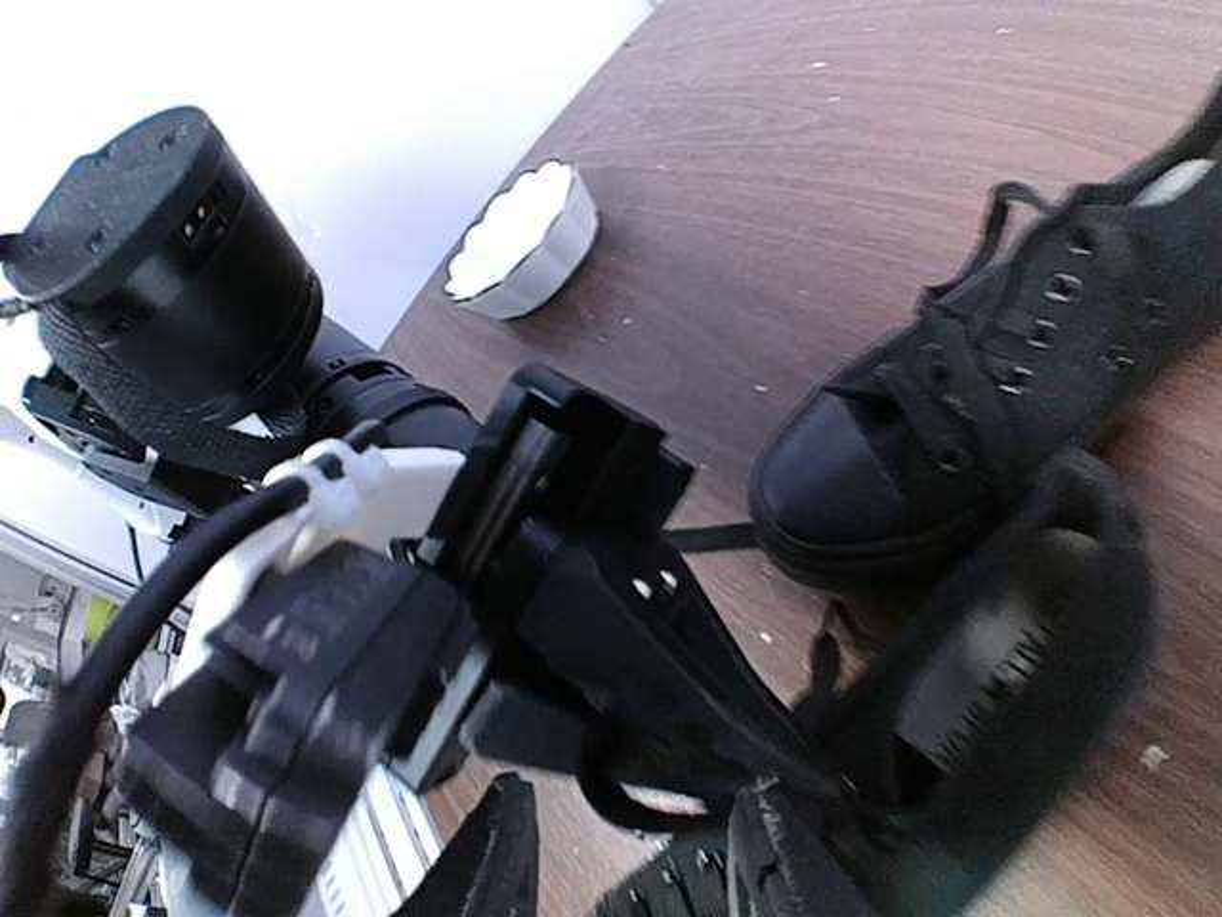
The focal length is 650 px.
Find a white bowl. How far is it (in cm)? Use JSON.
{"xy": [531, 237], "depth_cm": 45.8}
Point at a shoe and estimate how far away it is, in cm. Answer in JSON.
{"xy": [888, 476], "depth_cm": 18.6}
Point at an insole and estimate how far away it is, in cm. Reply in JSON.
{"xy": [982, 667], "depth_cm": 16.4}
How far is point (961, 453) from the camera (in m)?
0.174
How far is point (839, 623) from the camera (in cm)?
22.2
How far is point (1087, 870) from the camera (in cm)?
12.7
